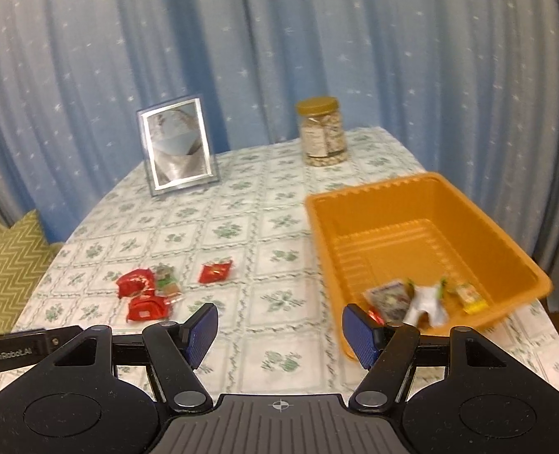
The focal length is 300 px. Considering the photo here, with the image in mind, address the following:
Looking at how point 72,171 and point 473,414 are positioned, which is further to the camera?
point 72,171

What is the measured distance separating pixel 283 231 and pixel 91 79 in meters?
0.858

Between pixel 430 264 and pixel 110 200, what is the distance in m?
0.794

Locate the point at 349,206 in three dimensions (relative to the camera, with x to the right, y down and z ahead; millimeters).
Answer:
(99, -30, 437)

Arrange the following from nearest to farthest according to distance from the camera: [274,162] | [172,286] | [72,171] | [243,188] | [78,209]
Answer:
1. [172,286]
2. [243,188]
3. [274,162]
4. [72,171]
5. [78,209]

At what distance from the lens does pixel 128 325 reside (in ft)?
1.233

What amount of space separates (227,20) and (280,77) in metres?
0.233

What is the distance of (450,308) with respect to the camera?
30.1 cm

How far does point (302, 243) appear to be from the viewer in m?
0.459

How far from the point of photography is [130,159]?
0.971 metres

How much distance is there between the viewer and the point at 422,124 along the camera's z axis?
3.048ft

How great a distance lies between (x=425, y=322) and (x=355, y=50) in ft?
2.561

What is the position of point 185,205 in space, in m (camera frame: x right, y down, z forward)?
(-0.202, -0.047, 0.645)

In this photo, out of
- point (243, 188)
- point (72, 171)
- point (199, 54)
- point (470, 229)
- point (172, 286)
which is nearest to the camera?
point (470, 229)

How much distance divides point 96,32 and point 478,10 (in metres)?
1.213

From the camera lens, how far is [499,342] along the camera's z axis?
0.242 meters

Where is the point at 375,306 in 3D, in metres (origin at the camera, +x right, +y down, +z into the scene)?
(0.099, 0.081, 0.304)

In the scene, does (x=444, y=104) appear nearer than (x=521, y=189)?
Yes

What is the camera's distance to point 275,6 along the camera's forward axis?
2.374 feet

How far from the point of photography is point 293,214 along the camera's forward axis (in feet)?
1.736

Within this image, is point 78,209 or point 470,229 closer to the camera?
point 470,229

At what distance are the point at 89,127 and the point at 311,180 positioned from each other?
819mm

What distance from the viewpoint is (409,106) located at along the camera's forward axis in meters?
0.901
